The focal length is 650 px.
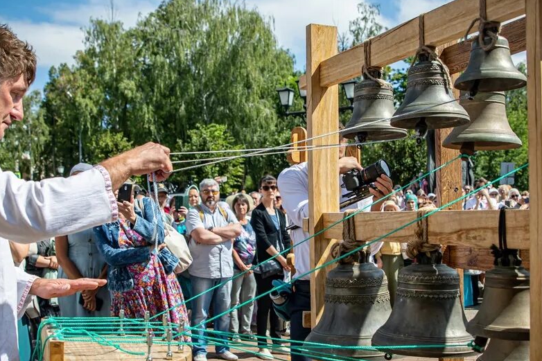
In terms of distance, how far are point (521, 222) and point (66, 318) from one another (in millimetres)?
2147

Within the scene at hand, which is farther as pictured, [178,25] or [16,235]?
[178,25]

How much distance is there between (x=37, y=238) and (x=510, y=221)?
156 centimetres

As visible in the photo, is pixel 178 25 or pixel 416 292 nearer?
pixel 416 292

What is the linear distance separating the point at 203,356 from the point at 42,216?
6.14 metres

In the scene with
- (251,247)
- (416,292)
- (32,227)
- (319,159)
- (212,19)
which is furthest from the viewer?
(212,19)

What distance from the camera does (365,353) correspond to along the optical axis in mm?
2606

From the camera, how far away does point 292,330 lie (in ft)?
13.8

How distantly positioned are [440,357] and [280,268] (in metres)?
6.09

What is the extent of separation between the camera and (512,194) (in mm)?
14120

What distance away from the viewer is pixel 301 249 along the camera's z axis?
13.6 feet

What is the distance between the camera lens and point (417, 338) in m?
2.38

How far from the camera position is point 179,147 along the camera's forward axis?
29.4 m

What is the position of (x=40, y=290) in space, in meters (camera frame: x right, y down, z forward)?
(-0.95, 0.45, 2.69)

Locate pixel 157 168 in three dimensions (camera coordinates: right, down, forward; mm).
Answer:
(-397, -43, 2300)

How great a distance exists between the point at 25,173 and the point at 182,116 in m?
16.8

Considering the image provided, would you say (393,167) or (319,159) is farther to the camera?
(393,167)

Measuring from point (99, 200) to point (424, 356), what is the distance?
1.26 metres

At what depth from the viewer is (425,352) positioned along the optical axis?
2358 mm

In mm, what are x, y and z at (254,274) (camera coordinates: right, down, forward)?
(-232, 1300, 8961)

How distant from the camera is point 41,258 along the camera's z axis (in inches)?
253

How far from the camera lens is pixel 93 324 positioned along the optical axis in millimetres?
4487

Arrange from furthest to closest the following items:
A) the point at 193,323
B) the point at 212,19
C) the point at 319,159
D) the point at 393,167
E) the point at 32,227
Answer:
the point at 212,19, the point at 393,167, the point at 193,323, the point at 319,159, the point at 32,227
